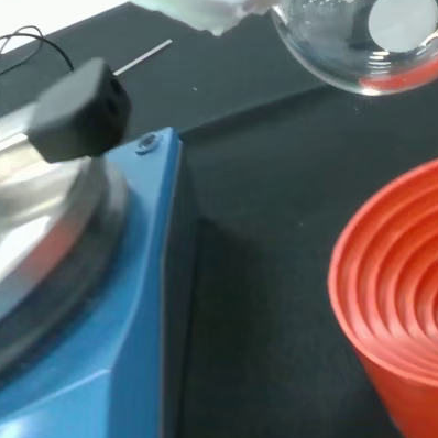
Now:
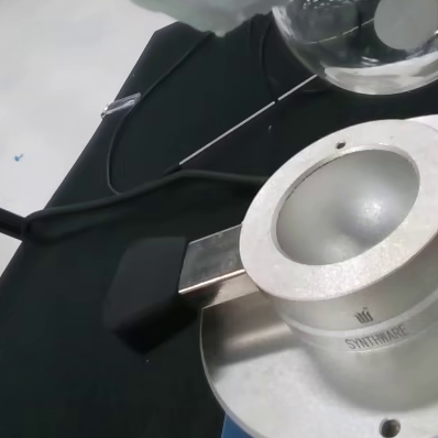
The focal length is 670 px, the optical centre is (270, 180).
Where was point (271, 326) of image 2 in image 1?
out of view
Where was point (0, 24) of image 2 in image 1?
out of view
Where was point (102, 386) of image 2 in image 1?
out of view
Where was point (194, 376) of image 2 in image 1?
out of view
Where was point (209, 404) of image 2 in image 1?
out of view
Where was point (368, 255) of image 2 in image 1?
out of view
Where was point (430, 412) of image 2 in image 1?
out of view
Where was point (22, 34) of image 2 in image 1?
out of view
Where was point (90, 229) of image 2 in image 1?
out of view
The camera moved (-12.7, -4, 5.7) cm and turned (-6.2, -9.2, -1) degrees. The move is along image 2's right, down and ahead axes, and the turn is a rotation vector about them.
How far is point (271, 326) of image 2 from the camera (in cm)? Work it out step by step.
Match in image 1: out of view, so can't triangulate
Depth ≈ 23.0 cm
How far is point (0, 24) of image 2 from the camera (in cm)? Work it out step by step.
Match in image 1: out of view, so can't triangulate
Depth ≈ 495.0 cm
